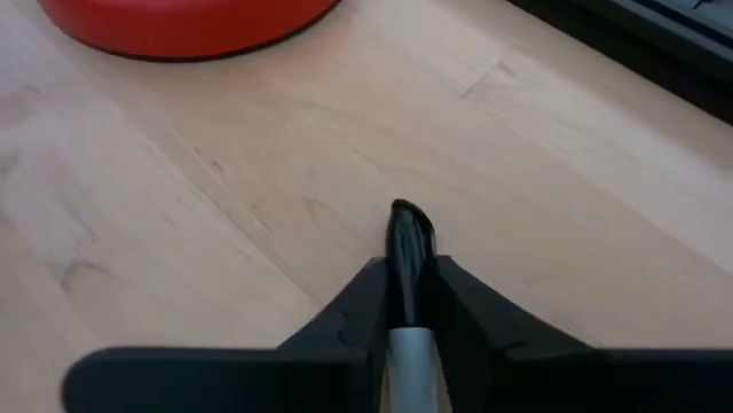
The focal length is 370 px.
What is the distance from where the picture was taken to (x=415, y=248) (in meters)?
0.09

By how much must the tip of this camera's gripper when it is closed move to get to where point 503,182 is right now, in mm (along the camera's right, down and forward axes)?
(29, -26, 0)

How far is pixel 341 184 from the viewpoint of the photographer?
105mm

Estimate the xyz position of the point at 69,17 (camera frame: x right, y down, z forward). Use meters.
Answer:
(-0.089, -0.056, 0.109)

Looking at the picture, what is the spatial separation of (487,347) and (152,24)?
120mm

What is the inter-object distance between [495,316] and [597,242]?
55mm

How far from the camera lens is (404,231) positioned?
0.10 metres

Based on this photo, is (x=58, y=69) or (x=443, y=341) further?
(x=58, y=69)

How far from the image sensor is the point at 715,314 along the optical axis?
10.0 centimetres

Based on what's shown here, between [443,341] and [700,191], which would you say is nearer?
[443,341]

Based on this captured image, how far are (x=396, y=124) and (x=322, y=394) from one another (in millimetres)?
89

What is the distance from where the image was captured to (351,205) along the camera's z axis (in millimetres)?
103

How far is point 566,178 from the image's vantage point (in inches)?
4.40

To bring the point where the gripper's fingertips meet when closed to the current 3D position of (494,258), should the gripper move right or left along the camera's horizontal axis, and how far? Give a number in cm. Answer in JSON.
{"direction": "right", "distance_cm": 2.4}

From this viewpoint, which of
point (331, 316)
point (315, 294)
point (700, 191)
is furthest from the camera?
point (700, 191)

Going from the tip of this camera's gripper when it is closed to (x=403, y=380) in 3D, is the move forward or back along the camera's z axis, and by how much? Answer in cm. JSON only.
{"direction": "back", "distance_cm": 2.6}

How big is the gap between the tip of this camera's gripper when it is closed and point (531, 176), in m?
0.05

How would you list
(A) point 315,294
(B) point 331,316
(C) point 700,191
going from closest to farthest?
(B) point 331,316
(A) point 315,294
(C) point 700,191

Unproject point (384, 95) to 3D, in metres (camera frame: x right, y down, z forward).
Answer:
(0.005, -0.035, 0.117)

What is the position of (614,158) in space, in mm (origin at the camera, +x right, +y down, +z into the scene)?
(77, -15, 116)

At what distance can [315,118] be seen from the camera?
4.40 inches

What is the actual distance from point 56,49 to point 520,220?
0.486 feet

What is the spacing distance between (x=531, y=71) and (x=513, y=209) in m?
0.05

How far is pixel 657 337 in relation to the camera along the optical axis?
0.318 ft

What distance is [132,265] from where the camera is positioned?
93mm

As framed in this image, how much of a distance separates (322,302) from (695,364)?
0.07 meters

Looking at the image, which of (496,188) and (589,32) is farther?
(589,32)
